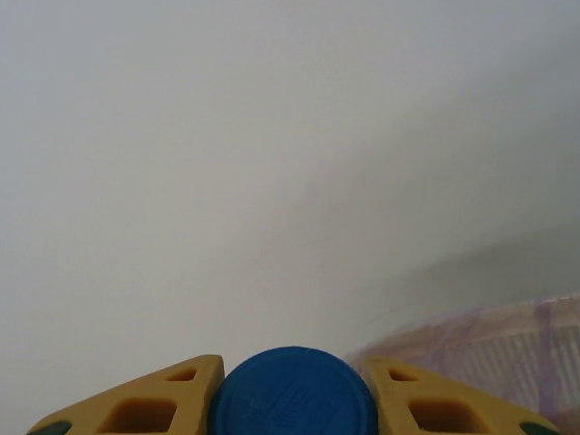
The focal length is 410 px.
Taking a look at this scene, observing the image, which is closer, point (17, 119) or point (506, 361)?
point (506, 361)

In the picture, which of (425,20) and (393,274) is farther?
(393,274)

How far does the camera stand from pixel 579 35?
34.1cm

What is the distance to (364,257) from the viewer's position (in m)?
0.451

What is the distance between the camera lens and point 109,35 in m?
0.330

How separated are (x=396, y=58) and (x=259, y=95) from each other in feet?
0.391

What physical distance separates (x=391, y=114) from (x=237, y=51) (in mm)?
144

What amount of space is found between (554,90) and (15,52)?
1.507ft

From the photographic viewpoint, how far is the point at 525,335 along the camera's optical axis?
0.781ft

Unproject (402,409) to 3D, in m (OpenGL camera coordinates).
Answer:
(0.019, -0.032, -0.068)

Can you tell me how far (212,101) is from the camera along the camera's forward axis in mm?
359

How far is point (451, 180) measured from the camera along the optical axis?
40.6 cm

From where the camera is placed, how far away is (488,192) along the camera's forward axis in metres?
0.415

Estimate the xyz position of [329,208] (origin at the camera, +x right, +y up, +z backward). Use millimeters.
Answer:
(40, 9, -417)

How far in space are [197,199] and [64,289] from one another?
200 mm

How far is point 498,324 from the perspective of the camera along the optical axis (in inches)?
9.35

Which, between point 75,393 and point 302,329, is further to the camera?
point 75,393

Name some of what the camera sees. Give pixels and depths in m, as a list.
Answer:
- blue-capped bottle (293, 415): 0.073 m
